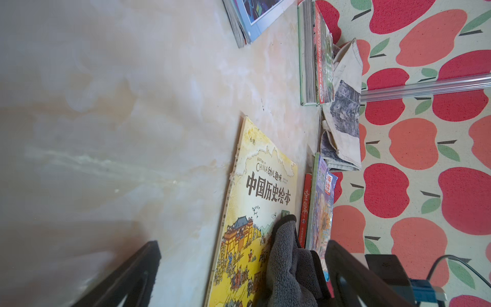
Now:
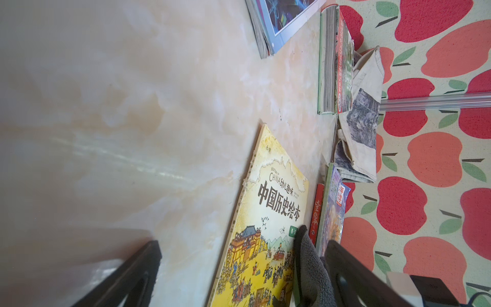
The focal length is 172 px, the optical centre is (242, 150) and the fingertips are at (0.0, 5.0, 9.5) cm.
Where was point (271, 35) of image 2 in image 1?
[247, 24]
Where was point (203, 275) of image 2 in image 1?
[190, 265]
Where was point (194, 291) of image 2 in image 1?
[182, 282]
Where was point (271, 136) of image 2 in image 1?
[254, 127]
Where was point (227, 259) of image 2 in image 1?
[221, 252]
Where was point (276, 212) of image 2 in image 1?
[266, 199]
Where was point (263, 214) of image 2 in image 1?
[254, 203]
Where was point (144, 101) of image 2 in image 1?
[113, 85]
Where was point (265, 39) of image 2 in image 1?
[240, 27]
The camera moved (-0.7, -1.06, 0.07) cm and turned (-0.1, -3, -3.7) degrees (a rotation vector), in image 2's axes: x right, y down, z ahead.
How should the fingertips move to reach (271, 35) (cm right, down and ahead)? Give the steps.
Match in image 1: (247, 24)
Lens distortion: small
Corrected for the turn = (247, 24) rotated by (0.1, 3, 3.7) degrees = (264, 24)
Shift in y = 24 − 35 = -11 px
Pixels from centre = 24 − 150 = -126 px
Depth = (focal length × move down − pixels from centre × move ahead) / shift = (172 × (-1.06) − (-126) × 0.07) / (-11) = (-182.32 − (-8.82)) / (-11) = -173.5 / (-11) = 15.8 cm
Right of the camera ≈ 2.7 cm
Down from the camera ≈ -10.0 cm
From the fingertips = (right, down, depth) − fingertips = (2.7, -10.0, 15.8) − (0.0, 5.0, 9.5) = (2.7, -15.0, 6.3) cm
Between the fingers? no
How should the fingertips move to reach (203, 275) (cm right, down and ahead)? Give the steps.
Match in image 1: (190, 265)
Lens distortion: small
Corrected for the turn = (190, 265) rotated by (0.1, 3, 3.7) degrees = (193, 260)
Shift in y = 260 − 275 = -15 px
Pixels from centre = 260 − 150 = 110 px
Depth = (focal length × move down − pixels from centre × move ahead) / shift = (172 × (-1.06) − 110 × 0.07) / (-15) = (-182.32 − 7.7) / (-15) = -190.02 / (-15) = 12.7 cm
Right of the camera ≈ -2.9 cm
Down from the camera ≈ 8.7 cm
From the fingertips = (right, down, depth) − fingertips = (-2.9, 8.7, 12.7) − (0.0, 5.0, 9.5) = (-2.9, 3.7, 3.2) cm
Between the fingers? no
